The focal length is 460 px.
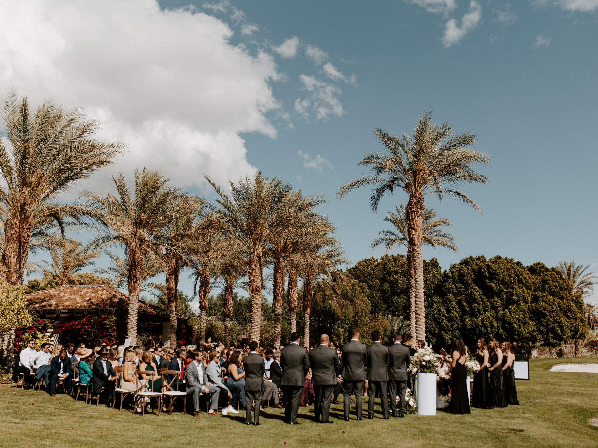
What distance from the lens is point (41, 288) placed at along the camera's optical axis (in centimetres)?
3106

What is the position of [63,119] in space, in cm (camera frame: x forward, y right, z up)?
(1721, -873, 389)

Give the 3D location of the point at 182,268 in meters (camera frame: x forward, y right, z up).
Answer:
(27.05, -6.83, -2.59)

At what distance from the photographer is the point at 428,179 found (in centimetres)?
2007

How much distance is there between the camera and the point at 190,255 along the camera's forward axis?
2316 centimetres

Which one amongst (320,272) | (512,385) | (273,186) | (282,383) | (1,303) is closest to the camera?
(282,383)

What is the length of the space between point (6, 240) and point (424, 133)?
1662 cm

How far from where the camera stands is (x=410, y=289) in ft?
81.7

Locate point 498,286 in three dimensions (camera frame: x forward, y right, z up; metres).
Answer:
(38.54, 16.88, -5.28)

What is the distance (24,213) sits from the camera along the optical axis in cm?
1595

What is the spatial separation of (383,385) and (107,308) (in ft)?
58.4

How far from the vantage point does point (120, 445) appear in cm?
676

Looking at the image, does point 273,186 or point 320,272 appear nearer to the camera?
point 273,186

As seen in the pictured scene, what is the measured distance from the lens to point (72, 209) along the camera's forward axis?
667 inches

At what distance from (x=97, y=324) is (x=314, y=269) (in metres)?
11.2

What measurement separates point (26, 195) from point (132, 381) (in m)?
9.09

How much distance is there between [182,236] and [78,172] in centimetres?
878

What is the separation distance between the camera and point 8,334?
1732cm

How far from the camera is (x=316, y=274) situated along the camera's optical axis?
27.6 metres

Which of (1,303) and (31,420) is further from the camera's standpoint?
(1,303)

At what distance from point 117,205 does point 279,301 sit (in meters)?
10.3

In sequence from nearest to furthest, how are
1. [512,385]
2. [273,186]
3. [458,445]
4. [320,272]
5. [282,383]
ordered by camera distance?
[458,445], [282,383], [512,385], [273,186], [320,272]

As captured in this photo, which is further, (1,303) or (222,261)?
(222,261)
